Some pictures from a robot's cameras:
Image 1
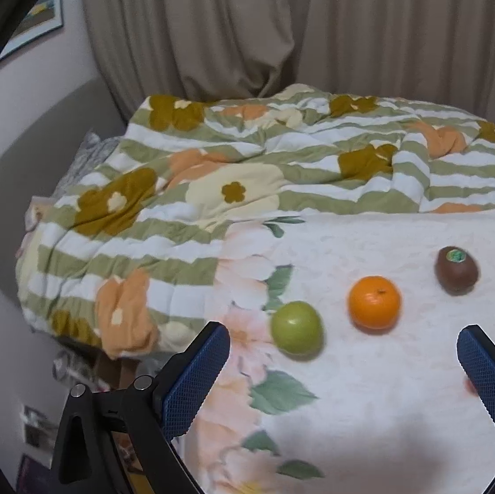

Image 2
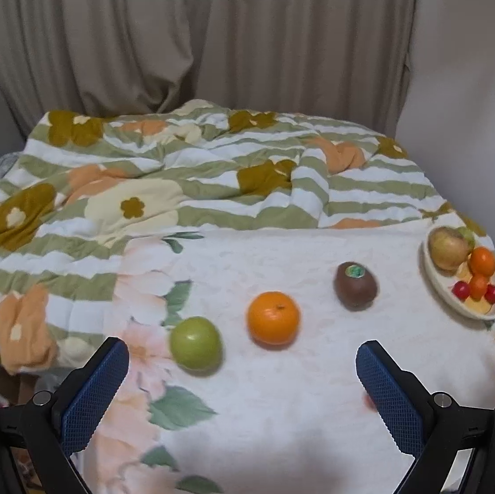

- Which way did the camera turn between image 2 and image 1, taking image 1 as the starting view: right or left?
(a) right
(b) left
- (a)
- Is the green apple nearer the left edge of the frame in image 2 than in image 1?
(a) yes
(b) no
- (a)
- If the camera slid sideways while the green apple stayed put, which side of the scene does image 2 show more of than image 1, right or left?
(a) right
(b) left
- (a)
